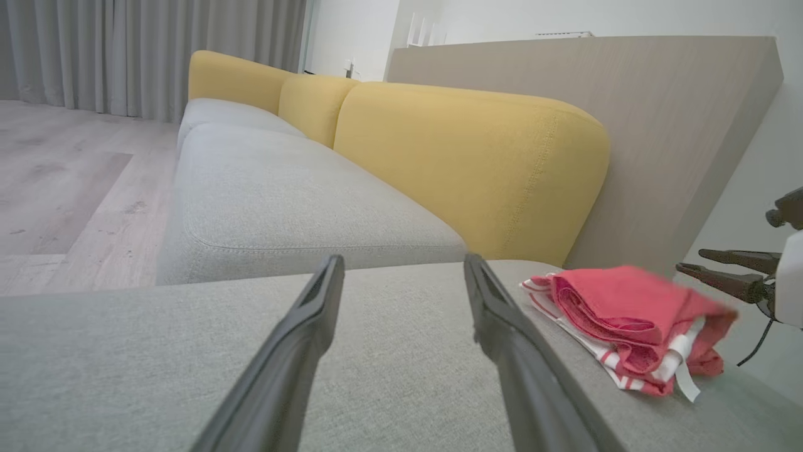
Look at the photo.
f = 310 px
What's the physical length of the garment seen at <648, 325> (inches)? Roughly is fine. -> Around 9 inches, longest side.
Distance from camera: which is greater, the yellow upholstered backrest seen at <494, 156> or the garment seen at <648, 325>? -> The yellow upholstered backrest is deeper.
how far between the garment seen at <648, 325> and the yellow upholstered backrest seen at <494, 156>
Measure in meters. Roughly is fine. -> approx 0.51 meters
